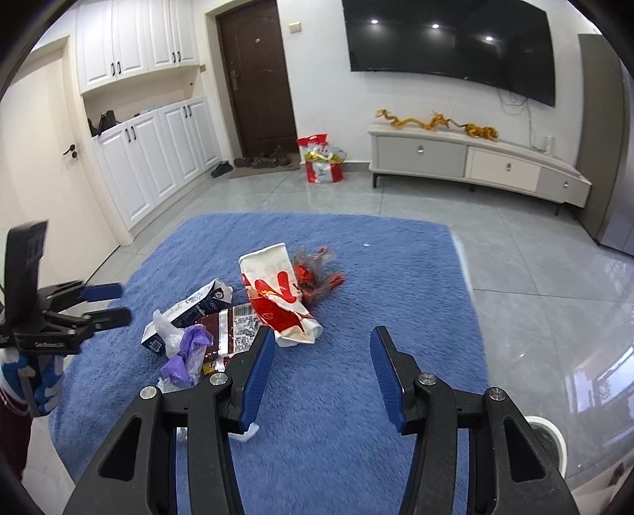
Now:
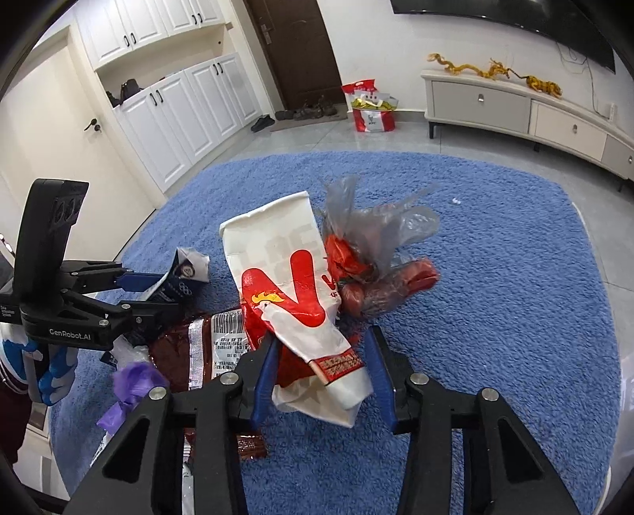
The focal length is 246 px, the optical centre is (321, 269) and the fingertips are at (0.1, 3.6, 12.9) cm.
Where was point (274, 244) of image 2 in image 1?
[268, 268]
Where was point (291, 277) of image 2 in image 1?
[277, 284]
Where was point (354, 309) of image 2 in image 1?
[307, 297]
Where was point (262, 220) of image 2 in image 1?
[262, 256]
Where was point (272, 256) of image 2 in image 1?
[268, 274]
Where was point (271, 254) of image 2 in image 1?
[267, 273]
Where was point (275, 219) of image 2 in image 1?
[268, 256]
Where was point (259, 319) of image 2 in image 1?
[263, 307]
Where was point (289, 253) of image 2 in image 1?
[276, 272]
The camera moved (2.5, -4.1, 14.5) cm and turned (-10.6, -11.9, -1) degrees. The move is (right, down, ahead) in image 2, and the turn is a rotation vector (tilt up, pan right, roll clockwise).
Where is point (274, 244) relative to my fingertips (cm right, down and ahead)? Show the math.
In image 1: (268, 268)
Lens distortion: small
Corrected for the turn = (268, 268) rotated by (10.6, 11.9, 1) degrees = (320, 222)
Disparity in x = 320 − 274 = 46 px
Pixels from centre = 320 − 321 = -1 px
Depth = (focal length × move right − pixels from centre × move ahead) ÷ disparity = (246 × 2.5 − (-1) × 14.5) ÷ 46 = (615 − (-14.5)) ÷ 46 = 629.5 ÷ 46 = 13.7 cm
Right of the camera = (x − centre x) × depth ÷ focal length = (274 − 321) × 13.7 ÷ 246 = -2.6 cm
Down from the camera = (y − centre y) × depth ÷ focal length = (244 − 269) × 13.7 ÷ 246 = -1.4 cm
From the fingertips = (right, down, depth) − fingertips = (-2.6, -1.4, 13.7) − (0.1, 3.6, 12.9) = (-2.7, -5.0, 0.8) cm
Between the fingers? no
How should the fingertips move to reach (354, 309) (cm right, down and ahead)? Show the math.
In image 1: (307, 297)
Lens distortion: small
Corrected for the turn = (307, 297) rotated by (10.6, 11.9, 1) degrees = (358, 251)
Disparity in y = 251 − 309 = -58 px
Pixels from centre = 251 − 269 = -18 px
Depth = (focal length × move down − pixels from centre × move ahead) ÷ disparity = (246 × (-4.1) − (-18) × 14.5) ÷ (-58) = (-1008.6 − (-261)) ÷ (-58) = -747.6 ÷ (-58) = 12.9 cm
Right of the camera = (x − centre x) × depth ÷ focal length = (354 − 321) × 12.9 ÷ 246 = 1.7 cm
Down from the camera = (y − centre y) × depth ÷ focal length = (309 − 269) × 12.9 ÷ 246 = 2.1 cm
From the fingertips = (right, down, depth) − fingertips = (1.7, 2.1, 12.9) − (0.1, 3.6, 12.9) = (1.6, -1.5, 0.0) cm
Between the fingers? maybe
